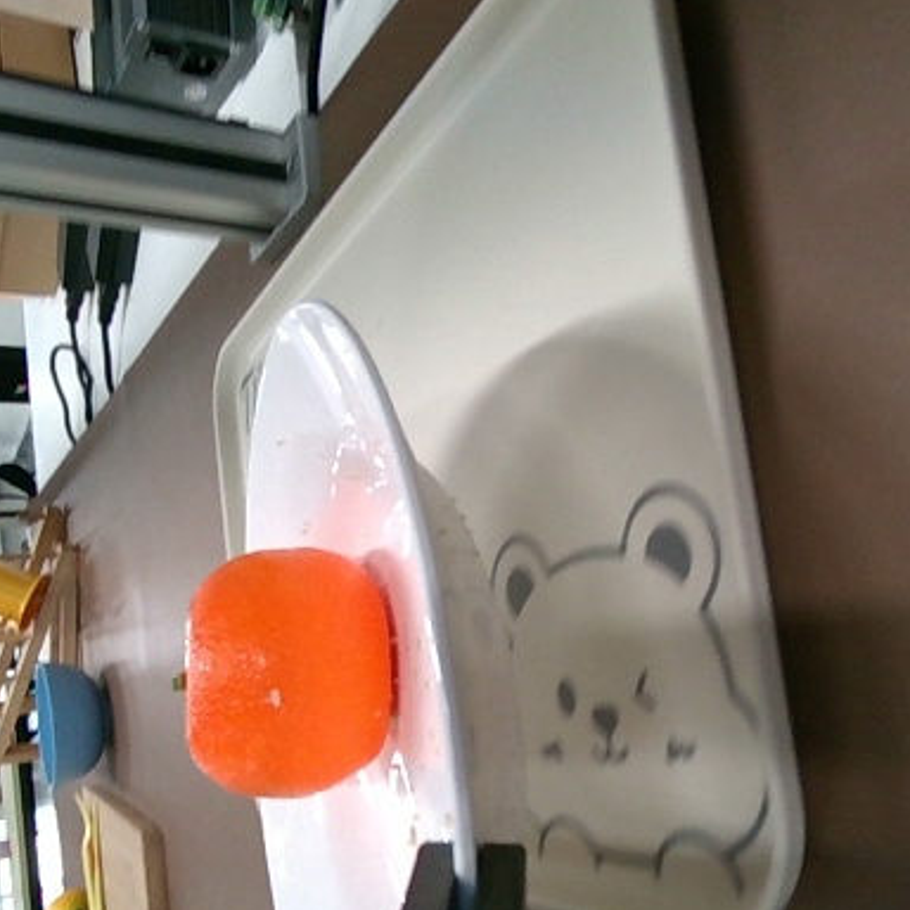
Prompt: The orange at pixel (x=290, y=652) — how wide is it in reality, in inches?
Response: Just about 2.1 in.

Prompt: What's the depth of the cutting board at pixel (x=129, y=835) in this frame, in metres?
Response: 0.822 m.

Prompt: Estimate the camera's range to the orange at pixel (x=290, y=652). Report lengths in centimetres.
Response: Close to 22.9 cm.

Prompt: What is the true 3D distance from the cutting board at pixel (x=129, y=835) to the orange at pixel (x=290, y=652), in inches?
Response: They're about 27.7 in apart.

